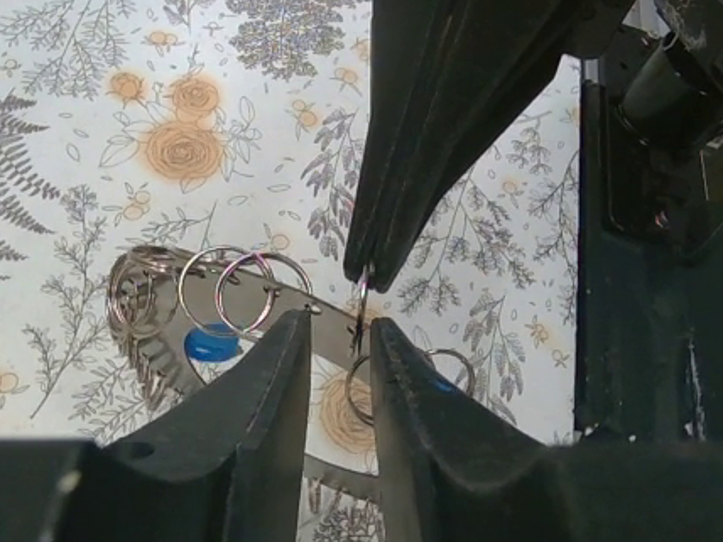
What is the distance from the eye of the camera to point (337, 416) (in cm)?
31.2

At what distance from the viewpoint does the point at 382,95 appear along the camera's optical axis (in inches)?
5.23

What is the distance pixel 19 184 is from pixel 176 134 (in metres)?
0.086

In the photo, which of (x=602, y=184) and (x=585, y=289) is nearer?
(x=585, y=289)

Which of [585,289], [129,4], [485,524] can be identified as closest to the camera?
[485,524]

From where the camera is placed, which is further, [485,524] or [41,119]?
[41,119]

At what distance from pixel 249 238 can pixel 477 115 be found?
0.756 feet

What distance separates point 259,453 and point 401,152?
80mm

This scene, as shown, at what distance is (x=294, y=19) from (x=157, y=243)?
195 mm

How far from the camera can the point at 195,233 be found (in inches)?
13.39

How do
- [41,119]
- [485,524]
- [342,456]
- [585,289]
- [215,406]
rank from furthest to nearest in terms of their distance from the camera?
[585,289], [41,119], [342,456], [215,406], [485,524]

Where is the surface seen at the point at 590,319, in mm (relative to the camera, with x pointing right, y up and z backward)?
(127, -27, -373)

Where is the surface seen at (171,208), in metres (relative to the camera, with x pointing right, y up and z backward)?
(-0.100, 0.033, -0.344)

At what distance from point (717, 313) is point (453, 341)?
17.0cm

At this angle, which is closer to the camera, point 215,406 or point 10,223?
point 215,406

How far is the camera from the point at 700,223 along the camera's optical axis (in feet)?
1.384

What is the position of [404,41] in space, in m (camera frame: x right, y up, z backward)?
(0.008, 0.044, -0.127)

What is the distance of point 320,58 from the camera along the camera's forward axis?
0.423 meters

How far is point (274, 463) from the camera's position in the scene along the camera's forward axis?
72 millimetres

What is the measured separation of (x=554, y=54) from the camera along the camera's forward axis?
0.535 ft

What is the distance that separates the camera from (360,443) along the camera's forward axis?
0.308 metres

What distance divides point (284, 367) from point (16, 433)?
22.0cm

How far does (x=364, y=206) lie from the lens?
14.5 cm
